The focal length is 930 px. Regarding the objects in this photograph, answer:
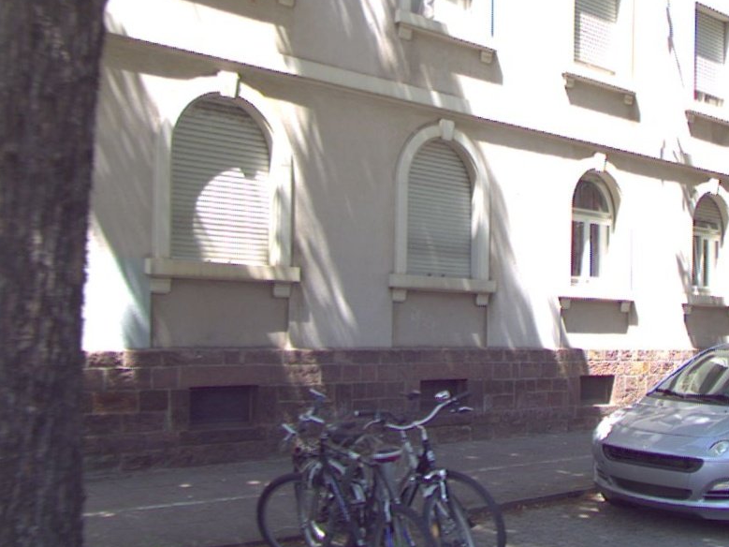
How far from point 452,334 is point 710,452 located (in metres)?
5.02

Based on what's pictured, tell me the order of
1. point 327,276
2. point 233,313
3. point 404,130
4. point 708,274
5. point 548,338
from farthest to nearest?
point 708,274 > point 548,338 > point 404,130 > point 327,276 > point 233,313

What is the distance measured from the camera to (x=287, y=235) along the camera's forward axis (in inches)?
393

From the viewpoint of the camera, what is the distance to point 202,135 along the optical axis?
31.5 ft

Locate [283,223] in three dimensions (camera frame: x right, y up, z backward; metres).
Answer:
(-0.86, 0.50, -9.96)

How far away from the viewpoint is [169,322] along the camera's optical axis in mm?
9178

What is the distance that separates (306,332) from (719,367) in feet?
14.1

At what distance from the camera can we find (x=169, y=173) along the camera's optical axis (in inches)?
367

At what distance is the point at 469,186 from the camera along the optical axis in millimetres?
11897

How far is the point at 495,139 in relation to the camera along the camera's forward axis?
12.1 meters

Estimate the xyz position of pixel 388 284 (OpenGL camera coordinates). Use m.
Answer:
(0.29, -0.13, -10.86)

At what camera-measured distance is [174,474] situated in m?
8.62

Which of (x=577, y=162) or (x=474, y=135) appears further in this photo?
(x=577, y=162)

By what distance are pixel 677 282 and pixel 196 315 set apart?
8.44 m

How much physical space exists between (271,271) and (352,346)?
1.37 meters

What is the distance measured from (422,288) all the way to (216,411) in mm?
3067

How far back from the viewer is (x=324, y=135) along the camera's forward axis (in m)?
10.4

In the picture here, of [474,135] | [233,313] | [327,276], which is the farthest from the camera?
[474,135]

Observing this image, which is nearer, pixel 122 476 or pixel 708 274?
pixel 122 476

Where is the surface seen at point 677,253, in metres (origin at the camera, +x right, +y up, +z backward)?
(4.97, 0.31, -14.60)

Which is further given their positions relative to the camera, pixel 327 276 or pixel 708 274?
pixel 708 274

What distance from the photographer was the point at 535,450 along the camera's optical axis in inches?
424

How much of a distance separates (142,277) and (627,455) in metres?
4.74
